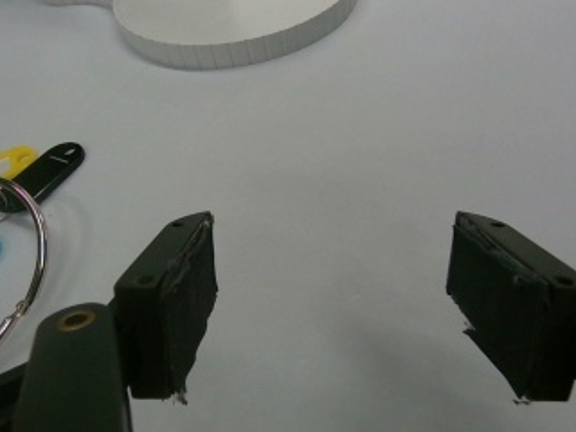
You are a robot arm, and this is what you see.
Is pixel column 404, row 92 less than 41 cm away from where the picture was taken?
[a] Yes
[b] No
-> a
How much extra depth does pixel column 427, row 251 have over pixel column 504, row 328?
[a] 4.5 cm
[b] 7.6 cm
[c] 12.7 cm
-> b
Now determine: pixel column 164, row 206 or pixel column 123, row 308, which is farther from the camera?
[a] pixel column 123, row 308
[b] pixel column 164, row 206
-> b
What's the depth to pixel column 198, row 290?
[a] 5.7 cm
[b] 8.6 cm
-> b
For this image, determine the depth of pixel column 207, row 364.
[a] 13.6 cm
[b] 7.2 cm
[c] 2.0 cm
[d] 3.8 cm
-> a
What's the 3D distance pixel column 123, row 308 to pixel column 404, row 92?
[a] 18.2 cm
[b] 8.7 cm
-> a
